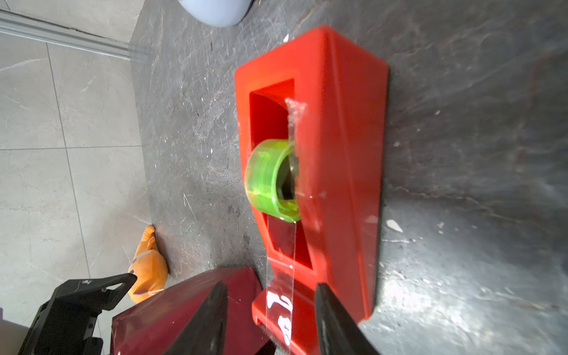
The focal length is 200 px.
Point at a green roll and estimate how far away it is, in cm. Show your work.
Pixel: (269, 180)
Endpoints: (264, 141), (274, 216)
Apparent size = √((274 − 264)² + (216 − 141)²) = 76 px
True size ≈ 3.3 cm
Distance from the camera = focal length × true size / apparent size = 200 × 3.3 / 76 = 8.7 cm
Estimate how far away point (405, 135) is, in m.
0.111
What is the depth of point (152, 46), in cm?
41.8
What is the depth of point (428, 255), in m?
0.110
